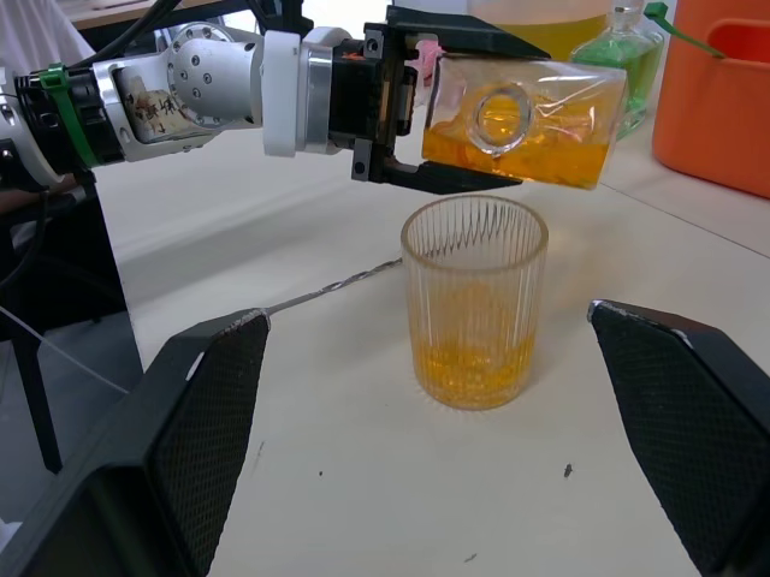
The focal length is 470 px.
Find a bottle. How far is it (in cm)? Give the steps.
Pixel: (538, 120)
Edge pixels: (429, 104), (615, 131)
Size in pixels = sqrt((615 - 429)^2 + (131 - 104)^2) = 188 px
Real size ≈ 8.8 cm
Distance from the camera = focal length * real size / size in pixels = 470 * 8.8 / 188 = 22.0 cm
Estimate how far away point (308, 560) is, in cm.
20.0
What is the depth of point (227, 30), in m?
0.255
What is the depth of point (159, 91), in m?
0.269
